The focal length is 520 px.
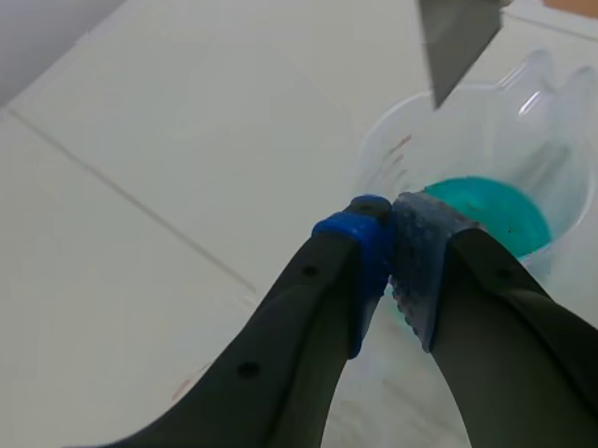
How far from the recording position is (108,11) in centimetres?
56.4

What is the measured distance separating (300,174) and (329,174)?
0.020 m

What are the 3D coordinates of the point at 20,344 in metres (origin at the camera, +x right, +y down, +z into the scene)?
(-0.174, 0.076, 0.343)

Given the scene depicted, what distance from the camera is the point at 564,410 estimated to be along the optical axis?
0.065 m

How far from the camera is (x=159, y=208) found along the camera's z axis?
1.191 ft

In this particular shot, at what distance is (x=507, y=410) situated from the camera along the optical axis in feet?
0.267

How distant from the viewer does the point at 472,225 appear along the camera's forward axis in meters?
0.107

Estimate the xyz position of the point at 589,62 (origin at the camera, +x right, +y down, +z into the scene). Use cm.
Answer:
(18.5, -10.3, 30.9)

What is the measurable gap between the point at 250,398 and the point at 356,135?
0.949 ft

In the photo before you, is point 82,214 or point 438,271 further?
point 82,214

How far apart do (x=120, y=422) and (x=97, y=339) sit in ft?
0.181

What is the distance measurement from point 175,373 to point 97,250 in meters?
0.113

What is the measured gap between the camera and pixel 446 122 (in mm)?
244

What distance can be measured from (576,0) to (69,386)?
0.719m

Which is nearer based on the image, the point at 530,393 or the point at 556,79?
the point at 530,393

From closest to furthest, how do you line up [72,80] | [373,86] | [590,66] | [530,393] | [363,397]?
1. [530,393]
2. [363,397]
3. [590,66]
4. [373,86]
5. [72,80]

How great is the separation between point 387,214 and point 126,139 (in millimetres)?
330

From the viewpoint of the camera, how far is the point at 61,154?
42.4 centimetres

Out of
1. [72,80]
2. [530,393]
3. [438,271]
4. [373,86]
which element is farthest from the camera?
[72,80]

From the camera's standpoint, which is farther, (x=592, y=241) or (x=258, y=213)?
(x=258, y=213)

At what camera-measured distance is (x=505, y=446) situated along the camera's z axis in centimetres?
8.2

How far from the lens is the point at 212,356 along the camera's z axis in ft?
0.973

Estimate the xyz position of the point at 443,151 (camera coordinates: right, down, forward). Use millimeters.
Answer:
(74, -37, 257)
